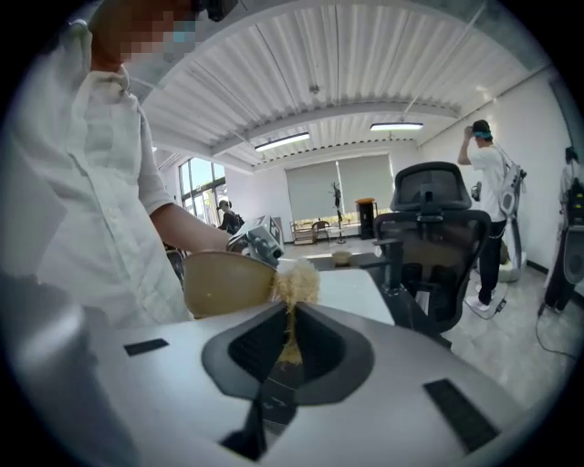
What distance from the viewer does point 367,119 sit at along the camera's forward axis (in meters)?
2.30

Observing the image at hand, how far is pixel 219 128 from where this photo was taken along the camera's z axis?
2.08m

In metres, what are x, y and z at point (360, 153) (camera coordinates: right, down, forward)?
(2.051, -2.503, 3.630)

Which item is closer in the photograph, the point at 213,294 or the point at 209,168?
the point at 213,294

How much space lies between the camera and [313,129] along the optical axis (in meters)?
2.74

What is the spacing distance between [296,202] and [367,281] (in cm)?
405.6

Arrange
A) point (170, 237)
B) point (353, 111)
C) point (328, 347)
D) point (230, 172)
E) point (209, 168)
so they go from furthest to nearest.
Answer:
point (230, 172)
point (209, 168)
point (353, 111)
point (170, 237)
point (328, 347)

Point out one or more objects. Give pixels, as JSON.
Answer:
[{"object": "black office chair", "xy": [436, 236]}]

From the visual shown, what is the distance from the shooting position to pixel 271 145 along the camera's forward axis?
8.780ft

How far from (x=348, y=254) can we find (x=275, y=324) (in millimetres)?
705

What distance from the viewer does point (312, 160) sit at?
4000mm

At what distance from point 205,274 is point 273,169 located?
4784 mm

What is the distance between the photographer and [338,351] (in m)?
0.06

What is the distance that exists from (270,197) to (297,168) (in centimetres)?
129.1

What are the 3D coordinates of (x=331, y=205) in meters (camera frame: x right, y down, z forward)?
(1.158, -0.905, 4.110)

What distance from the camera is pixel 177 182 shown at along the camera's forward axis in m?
3.88

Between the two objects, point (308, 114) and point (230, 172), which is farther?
point (230, 172)

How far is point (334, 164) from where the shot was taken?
391.5 cm
